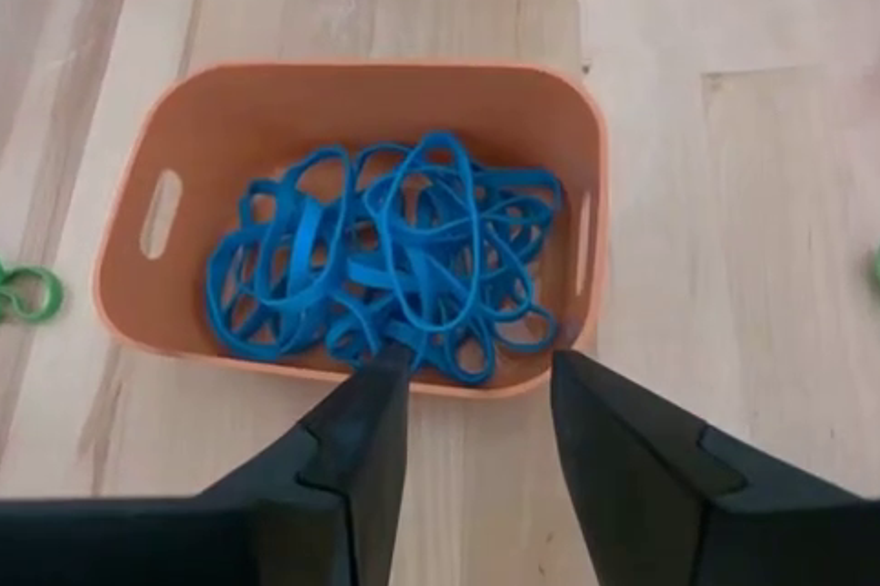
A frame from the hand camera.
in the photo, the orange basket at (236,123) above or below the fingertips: above
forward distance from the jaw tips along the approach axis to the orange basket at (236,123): 5.3 inches
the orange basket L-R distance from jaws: 3.2 inches to the left
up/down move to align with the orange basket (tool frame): 1.2 inches up
